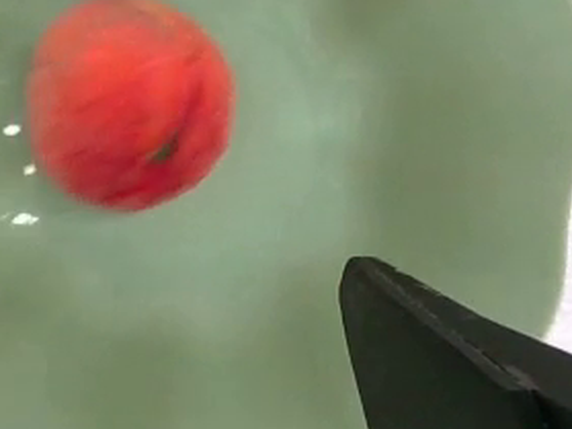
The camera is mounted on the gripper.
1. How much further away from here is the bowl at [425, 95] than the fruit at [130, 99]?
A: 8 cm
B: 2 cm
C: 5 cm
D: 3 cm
C
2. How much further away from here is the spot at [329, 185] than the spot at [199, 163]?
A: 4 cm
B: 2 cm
A
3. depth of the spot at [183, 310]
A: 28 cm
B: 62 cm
A
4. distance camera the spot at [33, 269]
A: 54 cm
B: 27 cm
B
